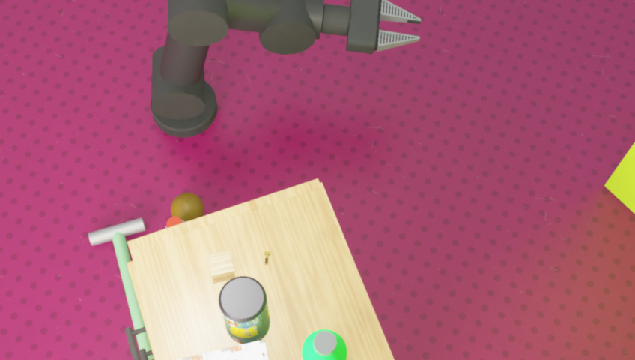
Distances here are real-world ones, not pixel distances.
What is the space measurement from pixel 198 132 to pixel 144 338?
0.460 m

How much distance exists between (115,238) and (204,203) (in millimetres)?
192

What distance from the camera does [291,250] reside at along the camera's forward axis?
1.370m

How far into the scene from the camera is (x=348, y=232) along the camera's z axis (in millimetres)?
1814

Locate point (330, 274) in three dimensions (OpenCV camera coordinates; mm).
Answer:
(20, 143, 1353)

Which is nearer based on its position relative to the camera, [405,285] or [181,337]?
[181,337]

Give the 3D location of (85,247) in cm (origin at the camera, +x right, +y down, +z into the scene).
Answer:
(-46.9, 13.6, 179.7)

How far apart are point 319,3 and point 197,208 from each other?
469 millimetres

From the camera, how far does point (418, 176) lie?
73.61 inches

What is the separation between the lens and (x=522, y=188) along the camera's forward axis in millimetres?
1859

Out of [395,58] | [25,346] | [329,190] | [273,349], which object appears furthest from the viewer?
[395,58]

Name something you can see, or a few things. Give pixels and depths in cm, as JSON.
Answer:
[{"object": "ball", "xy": [187, 207], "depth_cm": 176.5}, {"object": "block", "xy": [221, 266], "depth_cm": 132.1}]

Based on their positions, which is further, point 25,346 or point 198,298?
point 25,346

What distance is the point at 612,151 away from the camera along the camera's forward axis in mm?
1899

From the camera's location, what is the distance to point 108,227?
5.883 feet

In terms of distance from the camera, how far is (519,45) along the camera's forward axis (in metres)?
2.013

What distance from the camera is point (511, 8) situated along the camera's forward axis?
205.7 cm

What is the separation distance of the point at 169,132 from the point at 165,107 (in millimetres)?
96
